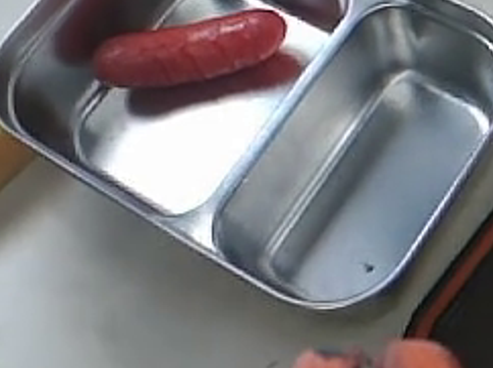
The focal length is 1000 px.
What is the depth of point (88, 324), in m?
0.459
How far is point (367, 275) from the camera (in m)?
0.443
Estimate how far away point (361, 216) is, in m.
0.456
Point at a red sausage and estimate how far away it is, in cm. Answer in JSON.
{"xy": [212, 47], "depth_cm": 48.3}
